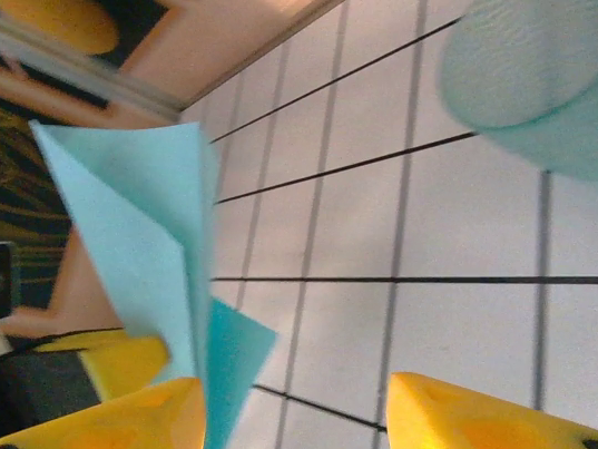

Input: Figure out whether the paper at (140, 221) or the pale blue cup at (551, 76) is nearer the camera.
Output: the pale blue cup
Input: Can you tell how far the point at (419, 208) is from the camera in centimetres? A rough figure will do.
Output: 32 cm
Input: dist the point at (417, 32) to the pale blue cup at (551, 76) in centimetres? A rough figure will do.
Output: 23 cm
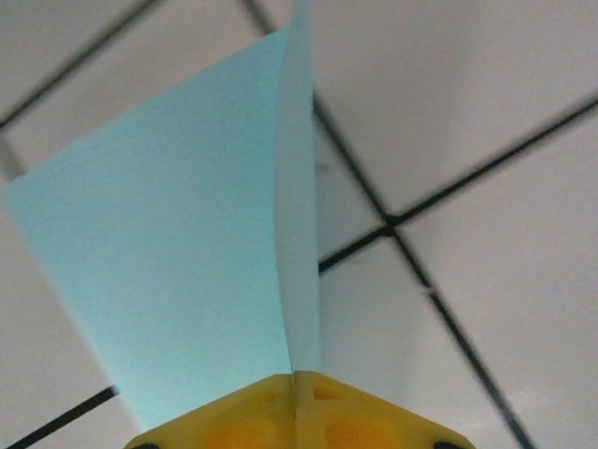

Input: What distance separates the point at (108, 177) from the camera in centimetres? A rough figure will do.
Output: 15 cm
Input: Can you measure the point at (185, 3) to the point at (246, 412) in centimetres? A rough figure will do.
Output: 12 cm
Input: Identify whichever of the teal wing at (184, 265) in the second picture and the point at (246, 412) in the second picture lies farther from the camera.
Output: the teal wing at (184, 265) in the second picture
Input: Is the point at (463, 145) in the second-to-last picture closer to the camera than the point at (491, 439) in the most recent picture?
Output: nope
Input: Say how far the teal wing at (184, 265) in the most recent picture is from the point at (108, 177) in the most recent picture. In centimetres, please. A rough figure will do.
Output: 4 cm
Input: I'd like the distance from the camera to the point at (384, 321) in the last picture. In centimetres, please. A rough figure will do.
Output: 14 cm
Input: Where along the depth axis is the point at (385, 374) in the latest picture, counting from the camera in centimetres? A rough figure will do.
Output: 14 cm
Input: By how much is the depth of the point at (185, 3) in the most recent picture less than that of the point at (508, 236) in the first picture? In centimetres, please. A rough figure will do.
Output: 12 cm
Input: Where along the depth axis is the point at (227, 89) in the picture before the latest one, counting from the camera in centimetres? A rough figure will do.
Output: 65 cm
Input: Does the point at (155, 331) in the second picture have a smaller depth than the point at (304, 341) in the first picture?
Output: yep
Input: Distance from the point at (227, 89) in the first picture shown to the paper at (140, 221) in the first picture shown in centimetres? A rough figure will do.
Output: 47 cm
